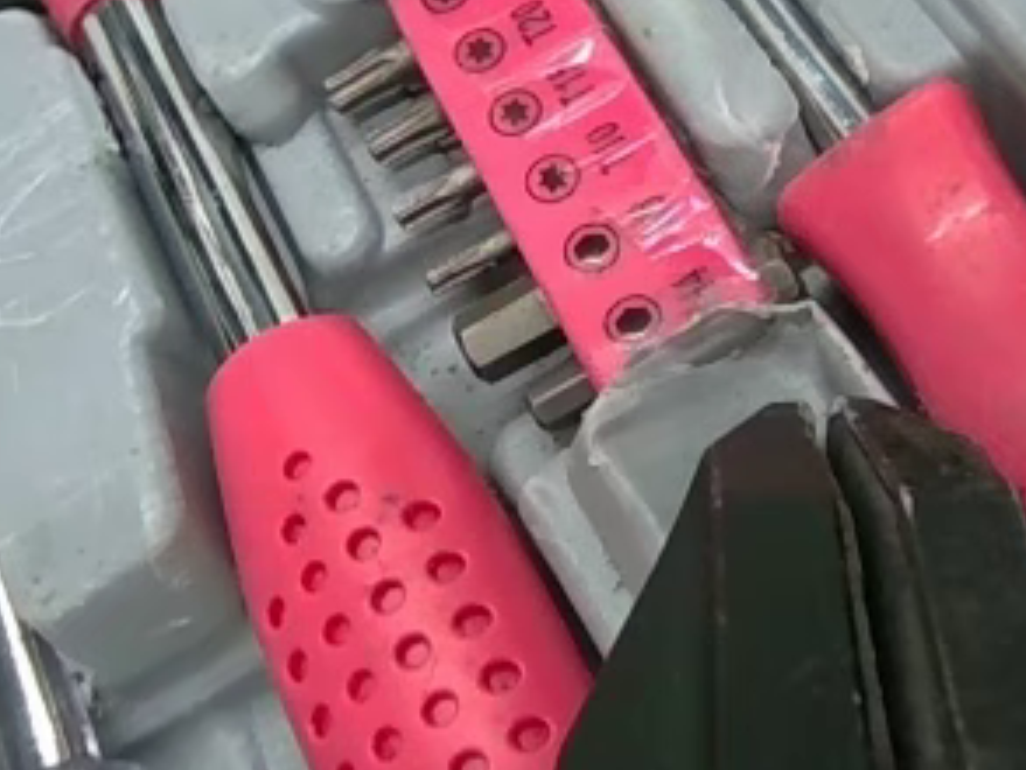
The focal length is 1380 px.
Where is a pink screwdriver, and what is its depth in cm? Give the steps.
Position in the image: (425, 659)
Opposite edges: (239, 562), (471, 463)
Size in pixels = √((471 - 239)² + (562 - 463)²) = 252 px
True size ≈ 1.9 cm
Depth = focal length · true size / size in pixels = 1380 · 1.9 / 252 = 10.4 cm
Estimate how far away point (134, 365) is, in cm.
11.3
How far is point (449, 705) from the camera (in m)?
0.097
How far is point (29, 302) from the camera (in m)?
0.117
